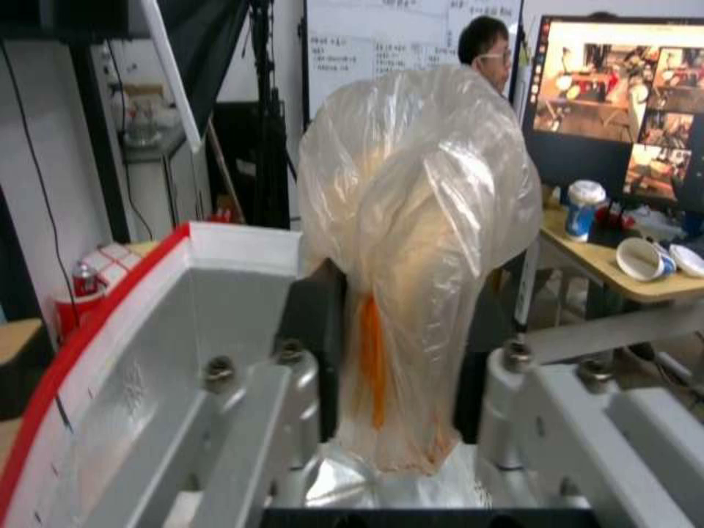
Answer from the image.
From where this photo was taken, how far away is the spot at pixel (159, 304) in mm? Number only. 250
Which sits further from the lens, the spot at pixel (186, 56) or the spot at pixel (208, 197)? spot at pixel (208, 197)
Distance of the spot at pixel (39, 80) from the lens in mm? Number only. 857
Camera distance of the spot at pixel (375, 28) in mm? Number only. 2237
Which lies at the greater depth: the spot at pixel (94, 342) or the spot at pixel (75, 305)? spot at pixel (75, 305)
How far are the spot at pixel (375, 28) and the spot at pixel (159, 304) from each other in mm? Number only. 2304
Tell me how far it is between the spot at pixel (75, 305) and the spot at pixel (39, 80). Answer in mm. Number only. 424
